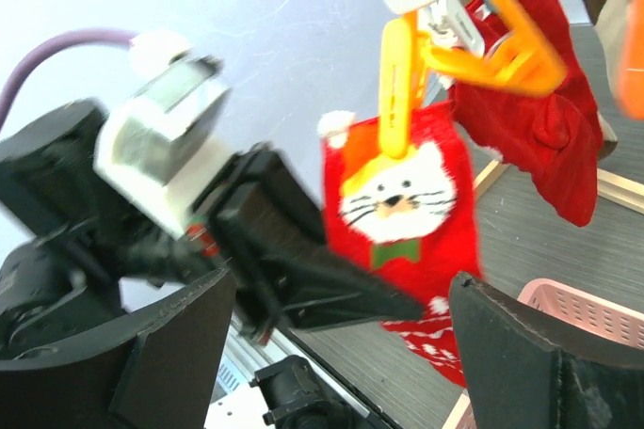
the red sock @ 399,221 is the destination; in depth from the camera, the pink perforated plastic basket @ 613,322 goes closer
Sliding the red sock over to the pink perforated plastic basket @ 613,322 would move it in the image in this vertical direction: down.
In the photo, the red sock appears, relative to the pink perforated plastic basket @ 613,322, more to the left.
